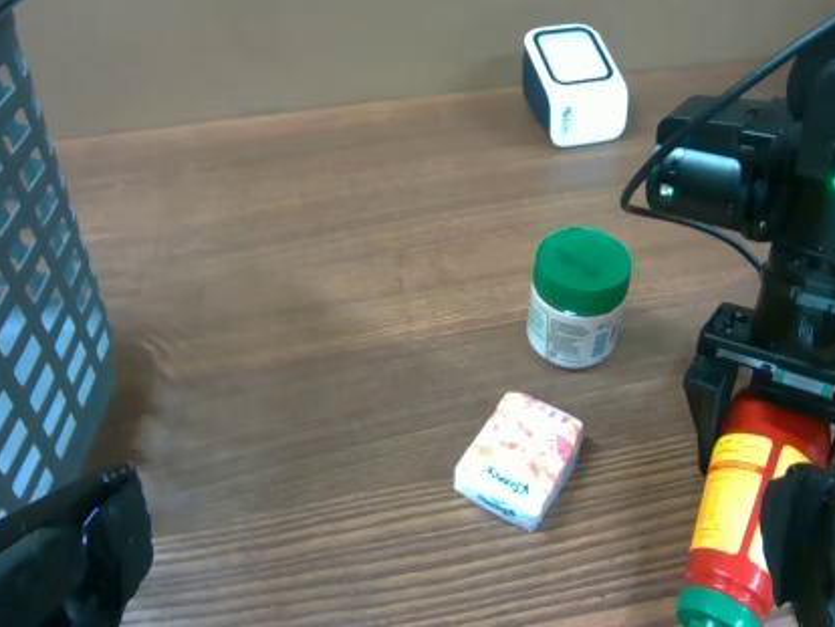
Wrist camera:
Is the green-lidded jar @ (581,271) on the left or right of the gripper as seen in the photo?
right

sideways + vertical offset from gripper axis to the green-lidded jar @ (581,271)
right: 7.7 centimetres, down: 12.4 centimetres

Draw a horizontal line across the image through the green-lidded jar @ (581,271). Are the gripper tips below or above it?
below

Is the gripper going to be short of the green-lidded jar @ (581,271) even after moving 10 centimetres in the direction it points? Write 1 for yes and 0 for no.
1

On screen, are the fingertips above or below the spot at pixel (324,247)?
below

